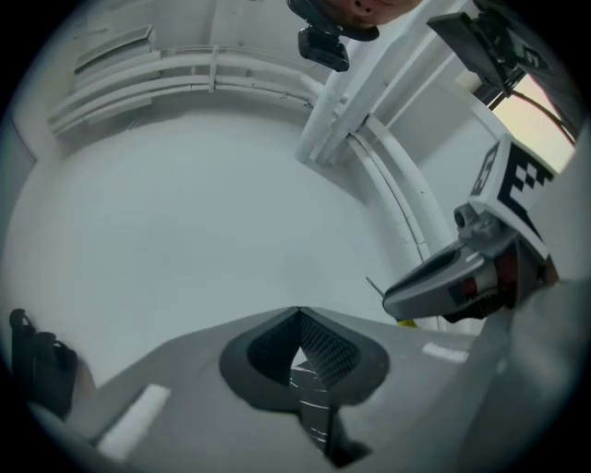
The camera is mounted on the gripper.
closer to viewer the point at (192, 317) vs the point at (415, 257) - The point at (192, 317)
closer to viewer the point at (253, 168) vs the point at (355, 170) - The point at (253, 168)
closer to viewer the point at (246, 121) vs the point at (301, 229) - The point at (301, 229)
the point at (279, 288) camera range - 24.3 inches
